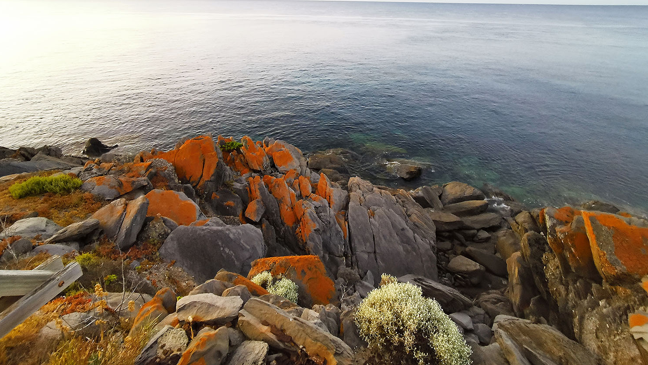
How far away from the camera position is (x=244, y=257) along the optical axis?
1543 centimetres

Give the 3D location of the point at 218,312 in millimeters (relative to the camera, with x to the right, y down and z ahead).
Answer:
(-3033, 3730, 7766)

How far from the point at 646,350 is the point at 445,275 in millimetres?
13986

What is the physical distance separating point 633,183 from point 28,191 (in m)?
56.5

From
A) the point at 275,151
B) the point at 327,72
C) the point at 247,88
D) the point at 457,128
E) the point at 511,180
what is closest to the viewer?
the point at 275,151

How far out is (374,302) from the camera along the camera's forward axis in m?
9.03

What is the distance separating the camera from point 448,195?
30.7 meters

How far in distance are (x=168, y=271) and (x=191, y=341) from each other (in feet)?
25.7

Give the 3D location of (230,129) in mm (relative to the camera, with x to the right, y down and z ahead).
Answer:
(-15253, -8732, 44174)

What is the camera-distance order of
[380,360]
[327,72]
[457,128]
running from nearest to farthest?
[380,360] < [457,128] < [327,72]

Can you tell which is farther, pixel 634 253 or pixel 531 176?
pixel 531 176

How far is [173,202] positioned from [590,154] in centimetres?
5226

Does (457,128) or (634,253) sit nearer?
(634,253)

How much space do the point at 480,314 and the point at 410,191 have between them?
17.3m

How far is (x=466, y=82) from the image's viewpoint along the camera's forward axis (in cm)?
6682

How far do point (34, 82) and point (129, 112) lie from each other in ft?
98.3

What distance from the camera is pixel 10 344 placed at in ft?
19.1

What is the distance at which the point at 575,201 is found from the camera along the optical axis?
30.4 m

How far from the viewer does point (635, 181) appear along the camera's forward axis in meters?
33.0

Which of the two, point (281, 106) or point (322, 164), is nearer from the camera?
point (322, 164)

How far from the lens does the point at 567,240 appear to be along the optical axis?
1273 cm

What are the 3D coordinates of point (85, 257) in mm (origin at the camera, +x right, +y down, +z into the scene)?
(-9561, 2986, 10817)

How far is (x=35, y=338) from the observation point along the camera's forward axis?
20.1 ft
